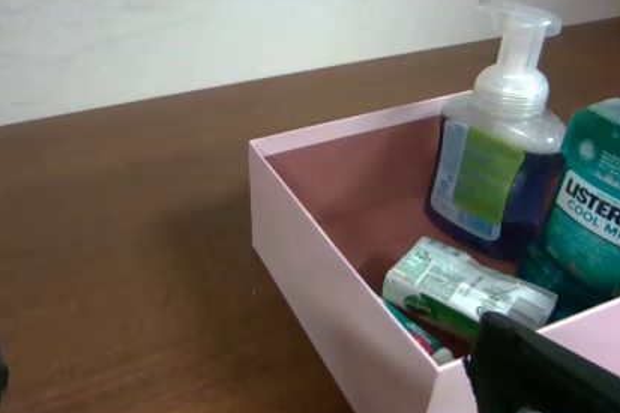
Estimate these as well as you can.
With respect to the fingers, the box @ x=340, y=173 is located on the right.
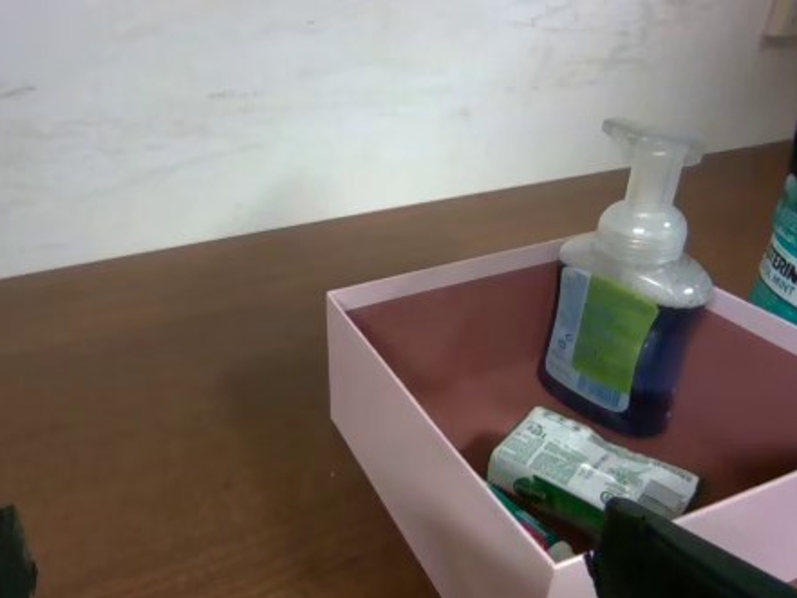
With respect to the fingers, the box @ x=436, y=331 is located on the right.
